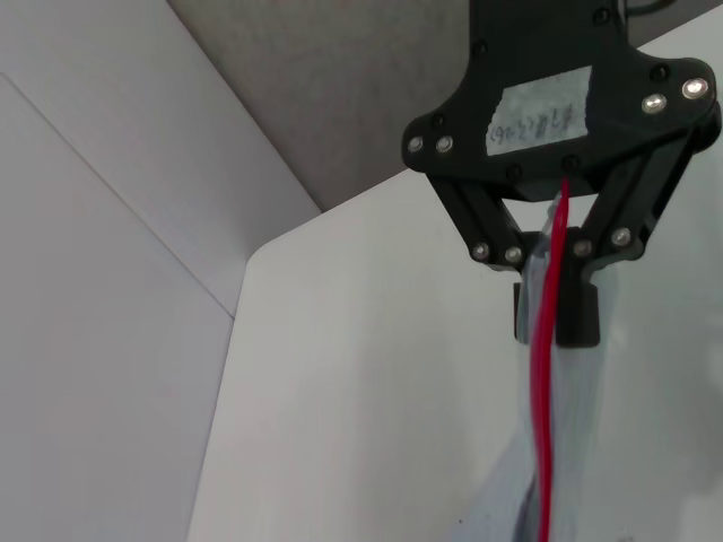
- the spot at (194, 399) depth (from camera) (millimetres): 603
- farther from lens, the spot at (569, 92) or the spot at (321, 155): spot at (321, 155)
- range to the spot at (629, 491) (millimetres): 348
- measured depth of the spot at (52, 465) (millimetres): 444
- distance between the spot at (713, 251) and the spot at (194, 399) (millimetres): 419
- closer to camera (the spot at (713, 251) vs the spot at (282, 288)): spot at (713, 251)
